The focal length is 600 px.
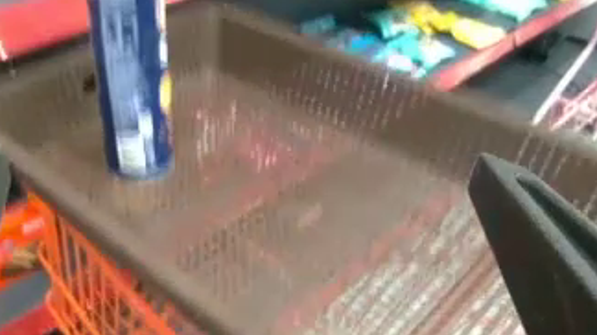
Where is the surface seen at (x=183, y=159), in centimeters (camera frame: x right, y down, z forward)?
(-10.4, -0.7, 54.5)

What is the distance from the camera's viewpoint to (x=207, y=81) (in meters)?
0.637

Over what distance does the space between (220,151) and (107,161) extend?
0.103m

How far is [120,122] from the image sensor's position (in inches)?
19.21

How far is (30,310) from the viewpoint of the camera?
0.683 metres

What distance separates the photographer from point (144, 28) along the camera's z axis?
17.46 inches

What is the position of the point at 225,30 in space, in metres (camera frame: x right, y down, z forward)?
(-0.078, -0.147, 0.652)

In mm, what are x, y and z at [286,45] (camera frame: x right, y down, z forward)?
(-12, -121, 612)

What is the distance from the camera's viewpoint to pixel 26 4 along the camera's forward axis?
19.86 inches

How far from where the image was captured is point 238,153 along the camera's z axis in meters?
0.560

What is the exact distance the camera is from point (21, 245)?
2.369ft

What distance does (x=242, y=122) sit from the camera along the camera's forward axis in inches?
23.38

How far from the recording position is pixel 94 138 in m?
0.548
